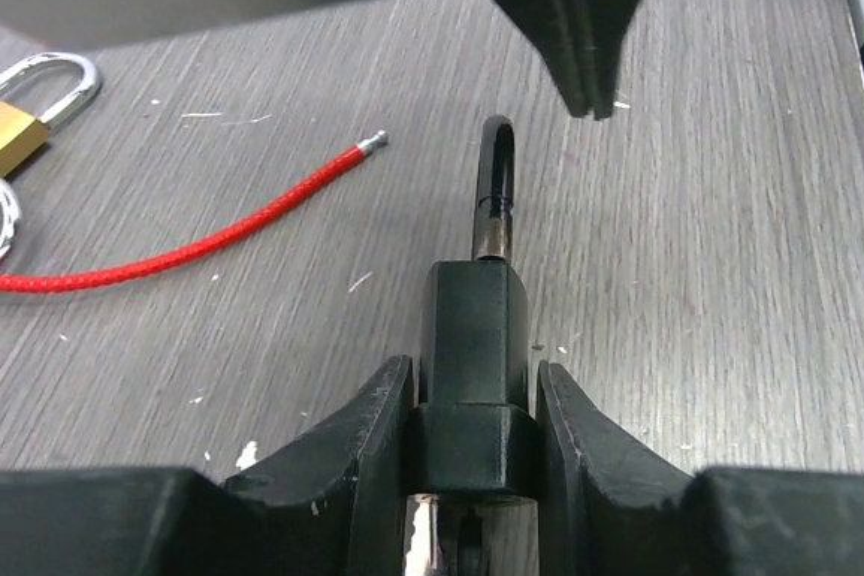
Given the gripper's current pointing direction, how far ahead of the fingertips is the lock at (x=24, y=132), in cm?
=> 11.2 centimetres
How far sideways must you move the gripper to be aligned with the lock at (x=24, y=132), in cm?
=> 17.5 centimetres to the left
